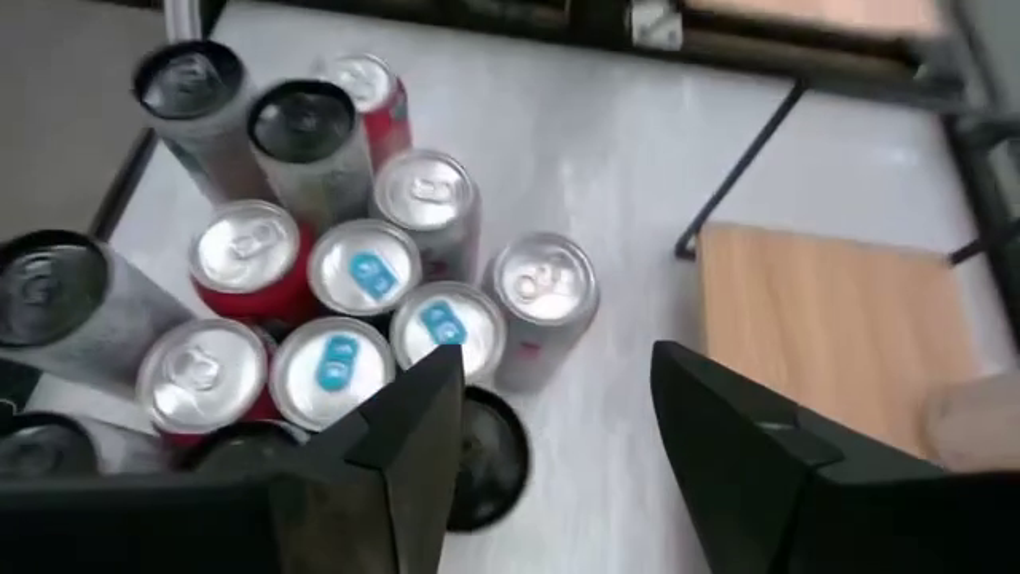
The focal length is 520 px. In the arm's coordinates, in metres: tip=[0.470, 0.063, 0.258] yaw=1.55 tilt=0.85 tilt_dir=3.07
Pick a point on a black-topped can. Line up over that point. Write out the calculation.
Black-topped can: pixel (478, 455)
Going straight down, the gripper lands at: (517, 463)
Error right in the image ≈ -0.016 m
Error up in the image ≈ 0.003 m
Image right, in the arm's axes = (cos(yaw), sin(yaw)) = (cos(1.55), sin(1.55)) = (0.021, 1.000)
Image up, in the arm's axes = (-sin(yaw), cos(yaw)) = (-1.000, 0.021)
Move = error right · image right + error up · image up = -0.016 · (0.021, 1.000) + 0.003 · (-1.000, 0.021) = (-0.003, -0.016) m
Target = tip + move = (0.470, 0.063) + (-0.003, -0.016) = (0.467, 0.047) m
Distance to move = √((-0.003)² + (-0.016)²) = 0.016 m
Lined up before the move (within 0.02 m)? 0.016 < 0.02, so yes
